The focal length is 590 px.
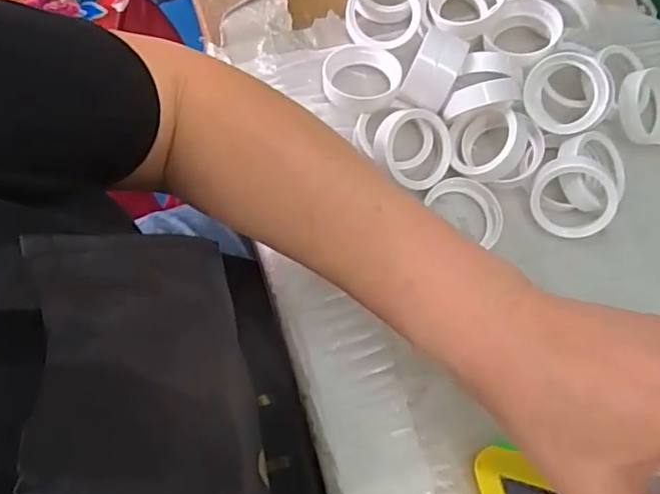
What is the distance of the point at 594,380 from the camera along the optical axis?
21.8 cm

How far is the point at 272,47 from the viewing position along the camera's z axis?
0.41 meters

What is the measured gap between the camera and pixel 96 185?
0.25 metres

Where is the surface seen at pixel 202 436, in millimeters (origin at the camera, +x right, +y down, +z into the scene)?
(-46, 67, 223)

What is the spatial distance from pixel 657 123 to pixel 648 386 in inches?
9.88

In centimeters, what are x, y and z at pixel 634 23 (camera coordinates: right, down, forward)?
(22.6, -16.7, 42.1)

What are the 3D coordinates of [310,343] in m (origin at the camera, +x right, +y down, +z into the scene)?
(-0.011, 0.058, 0.375)

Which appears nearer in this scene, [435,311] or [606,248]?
[435,311]

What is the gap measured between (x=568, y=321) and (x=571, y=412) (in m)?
0.04

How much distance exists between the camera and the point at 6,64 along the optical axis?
216 millimetres

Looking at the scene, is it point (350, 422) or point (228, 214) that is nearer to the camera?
point (228, 214)

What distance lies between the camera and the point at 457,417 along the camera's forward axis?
1.206 ft

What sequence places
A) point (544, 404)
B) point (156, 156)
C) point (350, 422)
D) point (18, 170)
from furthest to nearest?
point (350, 422) > point (156, 156) > point (544, 404) > point (18, 170)

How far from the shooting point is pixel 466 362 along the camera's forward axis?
24.8 centimetres

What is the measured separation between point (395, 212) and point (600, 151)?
0.19 metres

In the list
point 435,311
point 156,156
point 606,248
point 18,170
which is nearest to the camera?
point 18,170

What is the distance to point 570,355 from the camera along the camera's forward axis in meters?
0.23

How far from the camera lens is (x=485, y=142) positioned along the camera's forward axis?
41.2 centimetres

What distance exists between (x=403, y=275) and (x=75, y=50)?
0.17 metres

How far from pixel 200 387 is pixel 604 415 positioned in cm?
14.5

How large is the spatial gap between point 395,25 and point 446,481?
305 millimetres

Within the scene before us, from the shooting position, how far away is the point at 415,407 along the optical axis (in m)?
0.37

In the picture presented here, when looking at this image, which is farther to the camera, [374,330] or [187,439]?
[374,330]
